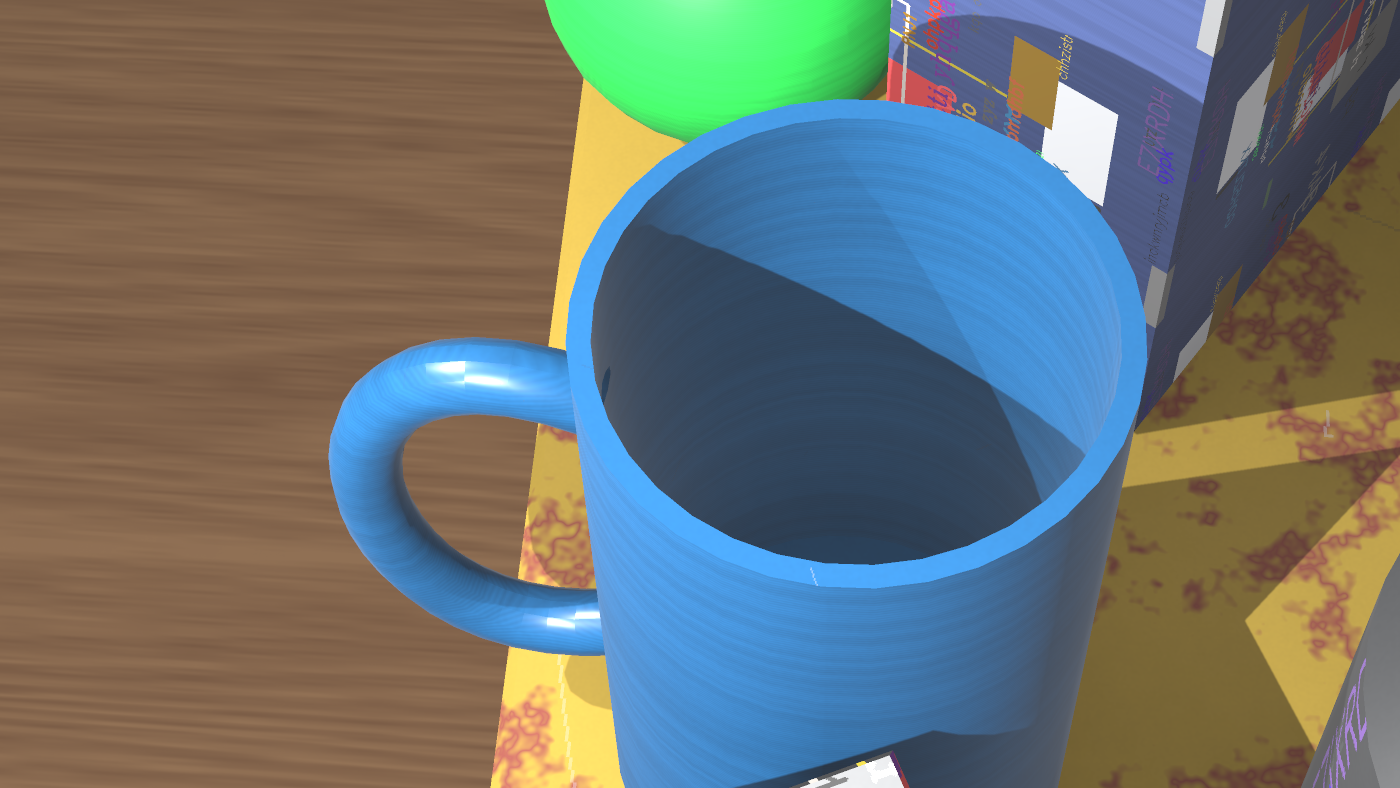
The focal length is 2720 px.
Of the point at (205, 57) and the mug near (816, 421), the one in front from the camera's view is the mug near (816, 421).
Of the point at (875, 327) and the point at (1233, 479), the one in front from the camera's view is the point at (875, 327).
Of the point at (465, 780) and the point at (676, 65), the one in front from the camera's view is the point at (676, 65).
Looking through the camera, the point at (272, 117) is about 1.35 meters away.
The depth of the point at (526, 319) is 1.29 meters.
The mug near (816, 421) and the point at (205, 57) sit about 1.02 meters from each other.
